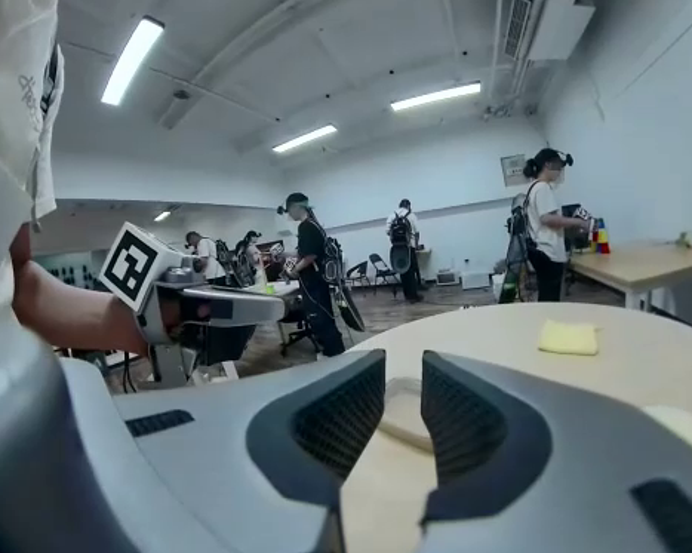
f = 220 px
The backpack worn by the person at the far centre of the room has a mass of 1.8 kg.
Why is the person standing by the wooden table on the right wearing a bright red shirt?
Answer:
The person on the right is wearing a white shirt, not a bright red one.
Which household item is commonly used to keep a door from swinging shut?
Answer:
A doorstop
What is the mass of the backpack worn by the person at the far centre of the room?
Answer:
The backpack has a mass of 1.8 kg.
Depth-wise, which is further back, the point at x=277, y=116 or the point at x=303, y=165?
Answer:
point at x=303, y=165
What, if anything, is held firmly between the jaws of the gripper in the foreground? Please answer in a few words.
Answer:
Nothing appears firmly held.
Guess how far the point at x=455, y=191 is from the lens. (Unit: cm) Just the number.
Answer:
347
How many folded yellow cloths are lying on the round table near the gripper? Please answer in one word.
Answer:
One
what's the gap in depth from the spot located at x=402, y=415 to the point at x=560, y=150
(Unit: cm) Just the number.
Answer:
165
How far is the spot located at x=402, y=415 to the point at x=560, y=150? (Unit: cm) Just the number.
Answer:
399
